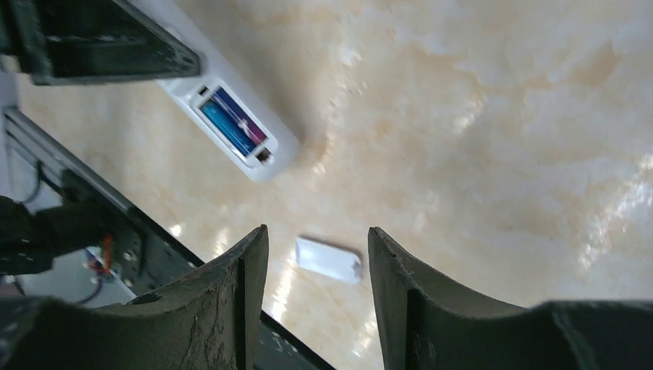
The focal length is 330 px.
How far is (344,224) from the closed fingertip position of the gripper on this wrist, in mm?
105

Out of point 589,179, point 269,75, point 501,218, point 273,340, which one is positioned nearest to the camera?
point 589,179

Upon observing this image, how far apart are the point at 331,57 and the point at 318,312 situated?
0.205 meters

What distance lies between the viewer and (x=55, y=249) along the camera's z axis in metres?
0.385

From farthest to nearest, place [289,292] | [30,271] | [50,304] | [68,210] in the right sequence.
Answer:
[68,210] → [30,271] → [289,292] → [50,304]

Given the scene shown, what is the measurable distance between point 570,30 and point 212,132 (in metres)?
0.208

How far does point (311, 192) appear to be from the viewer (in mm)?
262

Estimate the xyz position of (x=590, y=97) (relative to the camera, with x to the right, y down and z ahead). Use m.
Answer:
(0.129, -0.044, 0.161)

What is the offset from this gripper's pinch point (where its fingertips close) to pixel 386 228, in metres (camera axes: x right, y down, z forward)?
(0.046, 0.009, 0.085)

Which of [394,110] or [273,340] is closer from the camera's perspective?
[394,110]

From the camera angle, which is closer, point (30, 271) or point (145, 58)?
point (145, 58)

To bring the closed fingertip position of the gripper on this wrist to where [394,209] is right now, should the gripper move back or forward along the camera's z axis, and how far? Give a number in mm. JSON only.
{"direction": "forward", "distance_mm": 79}

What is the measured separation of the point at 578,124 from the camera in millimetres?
165

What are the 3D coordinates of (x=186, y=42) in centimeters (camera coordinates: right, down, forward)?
(-8.7, -9.0, 20.6)

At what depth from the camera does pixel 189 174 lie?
339mm

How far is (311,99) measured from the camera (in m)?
0.243

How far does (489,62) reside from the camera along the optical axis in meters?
0.180

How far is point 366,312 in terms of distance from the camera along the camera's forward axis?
0.852ft

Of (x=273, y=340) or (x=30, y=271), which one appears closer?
(x=273, y=340)

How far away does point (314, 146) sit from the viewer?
0.251 metres

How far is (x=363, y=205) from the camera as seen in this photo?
0.787ft

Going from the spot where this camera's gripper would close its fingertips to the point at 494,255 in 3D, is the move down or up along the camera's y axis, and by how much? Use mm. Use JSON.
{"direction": "down", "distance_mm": 21}

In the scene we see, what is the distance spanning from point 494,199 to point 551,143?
0.135 feet

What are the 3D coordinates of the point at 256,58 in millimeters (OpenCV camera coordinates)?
(-55, -101, 261)

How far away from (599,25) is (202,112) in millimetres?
220

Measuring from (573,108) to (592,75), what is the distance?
16 millimetres

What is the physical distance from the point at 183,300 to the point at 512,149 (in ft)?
0.592
